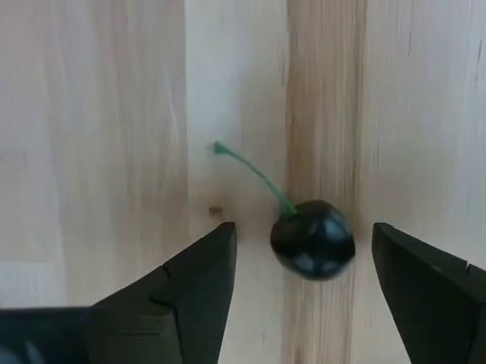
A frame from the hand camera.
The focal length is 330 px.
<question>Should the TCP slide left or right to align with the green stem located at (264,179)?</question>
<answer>left</answer>
